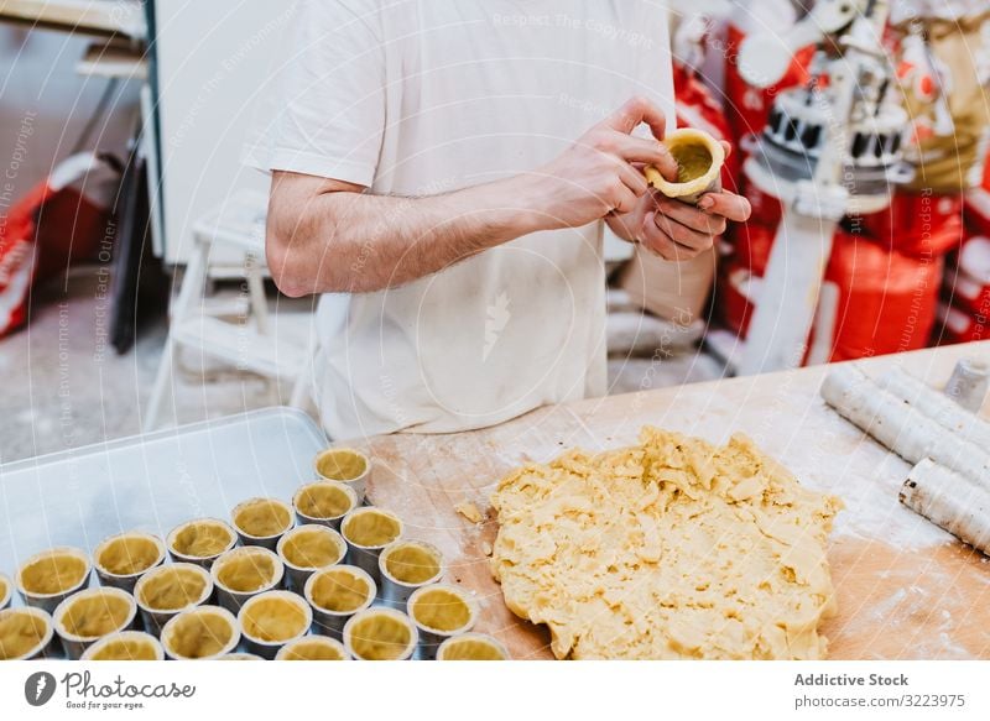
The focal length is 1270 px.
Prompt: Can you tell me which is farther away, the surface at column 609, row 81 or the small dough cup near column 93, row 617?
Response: I'd go with the surface at column 609, row 81.

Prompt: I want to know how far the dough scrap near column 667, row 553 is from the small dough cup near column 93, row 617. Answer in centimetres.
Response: approx 52.7 cm

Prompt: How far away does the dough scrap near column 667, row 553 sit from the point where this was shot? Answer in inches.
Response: Around 47.9 in.

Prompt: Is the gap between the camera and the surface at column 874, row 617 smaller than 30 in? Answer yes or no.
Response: No.

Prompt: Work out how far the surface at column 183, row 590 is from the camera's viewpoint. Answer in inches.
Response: The depth is 43.7 in.

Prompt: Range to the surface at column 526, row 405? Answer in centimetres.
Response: It's about 143.7 cm away.

